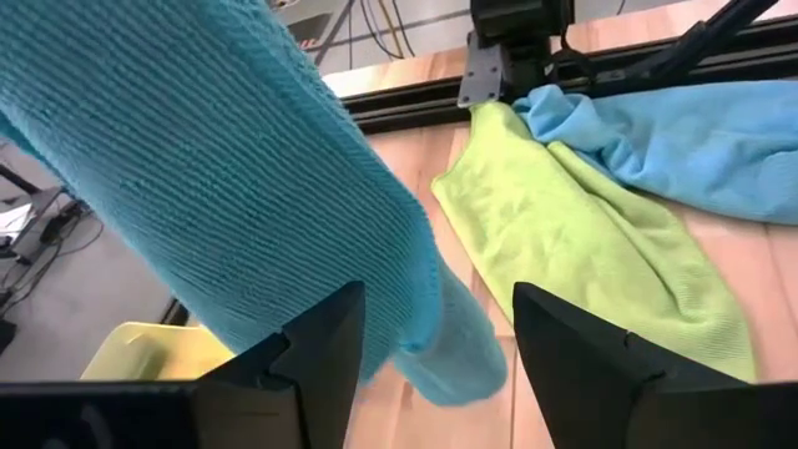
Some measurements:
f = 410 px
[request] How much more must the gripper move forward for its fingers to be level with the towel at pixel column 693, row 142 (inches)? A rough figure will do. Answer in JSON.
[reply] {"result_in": 10}
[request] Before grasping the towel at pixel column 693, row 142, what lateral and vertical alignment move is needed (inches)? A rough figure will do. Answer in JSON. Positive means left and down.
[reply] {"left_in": -10, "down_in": 0}
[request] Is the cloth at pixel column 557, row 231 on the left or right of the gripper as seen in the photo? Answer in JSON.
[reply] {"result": "right"}
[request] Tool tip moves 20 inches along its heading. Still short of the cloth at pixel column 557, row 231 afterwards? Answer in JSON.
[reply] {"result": false}
